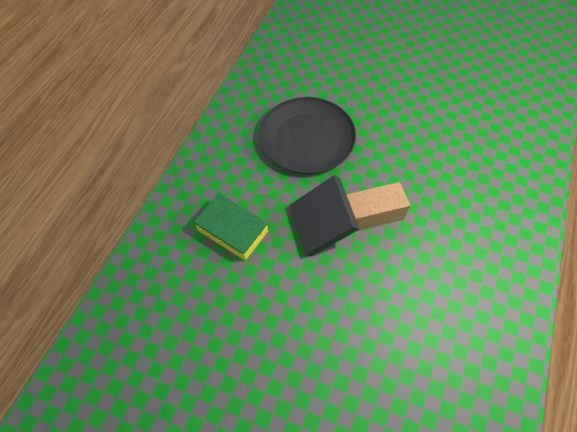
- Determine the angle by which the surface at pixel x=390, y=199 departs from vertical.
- 90 degrees
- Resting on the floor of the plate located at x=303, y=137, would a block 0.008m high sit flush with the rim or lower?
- yes
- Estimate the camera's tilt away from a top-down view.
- 28 degrees
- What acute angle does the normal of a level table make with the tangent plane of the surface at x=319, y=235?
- 50 degrees
